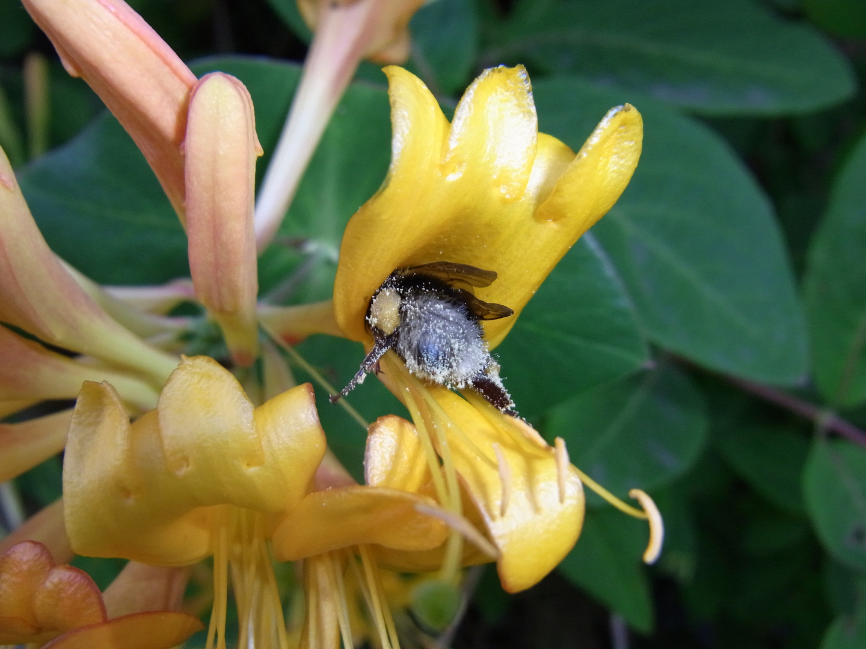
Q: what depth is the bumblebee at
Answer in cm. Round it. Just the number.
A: 10
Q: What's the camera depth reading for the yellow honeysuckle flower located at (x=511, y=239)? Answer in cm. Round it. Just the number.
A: 9
